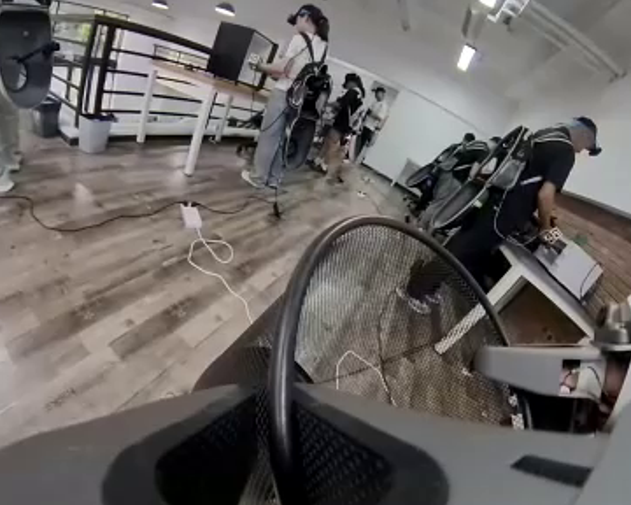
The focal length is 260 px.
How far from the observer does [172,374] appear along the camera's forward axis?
2.407ft

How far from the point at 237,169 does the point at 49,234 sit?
6.065 feet

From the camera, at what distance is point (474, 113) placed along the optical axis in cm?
497.2

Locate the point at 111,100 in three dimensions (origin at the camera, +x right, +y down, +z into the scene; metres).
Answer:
(-1.687, -1.330, 1.644)

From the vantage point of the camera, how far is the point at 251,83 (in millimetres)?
2123

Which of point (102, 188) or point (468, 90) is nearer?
point (102, 188)

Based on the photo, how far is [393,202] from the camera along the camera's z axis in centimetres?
455.7

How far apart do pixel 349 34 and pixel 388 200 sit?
3950mm

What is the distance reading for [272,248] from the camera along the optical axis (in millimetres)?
1637

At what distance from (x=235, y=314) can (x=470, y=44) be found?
500.1cm

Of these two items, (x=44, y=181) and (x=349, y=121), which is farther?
(x=349, y=121)

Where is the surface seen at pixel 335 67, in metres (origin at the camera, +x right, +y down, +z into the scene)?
(0.594, -4.218, 5.390)

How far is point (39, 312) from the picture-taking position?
0.589 meters

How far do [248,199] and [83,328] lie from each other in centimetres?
155.6

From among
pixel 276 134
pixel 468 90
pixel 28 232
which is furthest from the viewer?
pixel 468 90

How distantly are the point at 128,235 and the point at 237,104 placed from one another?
2.877 metres

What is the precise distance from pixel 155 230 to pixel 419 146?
5.845 metres

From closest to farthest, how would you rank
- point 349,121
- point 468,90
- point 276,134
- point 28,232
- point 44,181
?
point 28,232 < point 44,181 < point 276,134 < point 349,121 < point 468,90

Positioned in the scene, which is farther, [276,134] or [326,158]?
[326,158]

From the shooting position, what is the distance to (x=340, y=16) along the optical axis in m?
4.753

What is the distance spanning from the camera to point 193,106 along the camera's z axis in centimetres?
254.9

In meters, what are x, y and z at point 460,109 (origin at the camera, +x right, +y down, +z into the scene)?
(3.163, -2.987, 5.055)

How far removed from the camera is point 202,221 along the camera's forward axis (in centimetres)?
148.9
